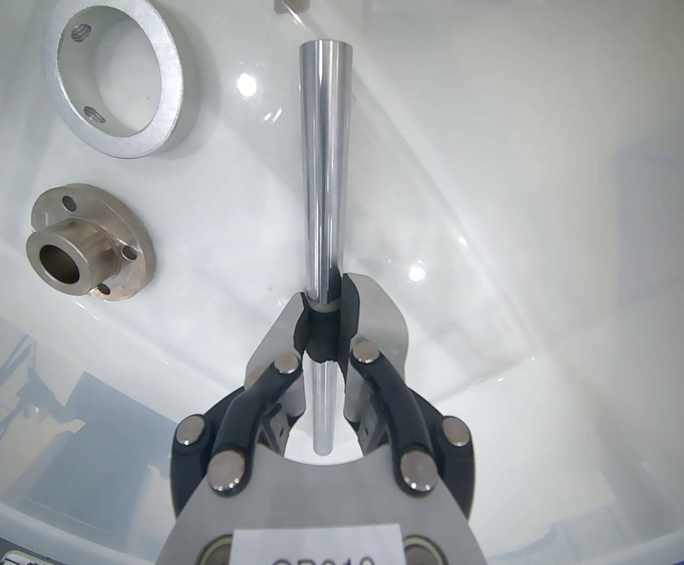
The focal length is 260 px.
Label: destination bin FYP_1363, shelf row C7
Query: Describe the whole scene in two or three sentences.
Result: A two-fingered gripper is closed around a shiny metal rod over a glossy white surface. To the left are a thick silver metal ring and a brownish metal part with a round flange and a short tube. Bright lights and dark shapes are reflected in the surface.
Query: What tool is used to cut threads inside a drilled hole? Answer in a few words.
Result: A tap
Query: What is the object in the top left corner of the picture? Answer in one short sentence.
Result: It is a thick silver metal ring with holes in its wall.
Query: How far does the flanged hub at 84,248 sit from the polished steel rod at 324,160? I need it in centimetres. Reply in plain English.
Result: roughly 10.6 centimeters
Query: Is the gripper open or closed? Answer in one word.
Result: Closed
Query: Please tell me the depth of the flanged hub at 84,248 as seen from the camera. I need it in centimetres. Reply in plain English.
Result: It's 10.0 centimeters away.
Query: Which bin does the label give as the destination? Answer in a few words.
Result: Bin FYP_1363
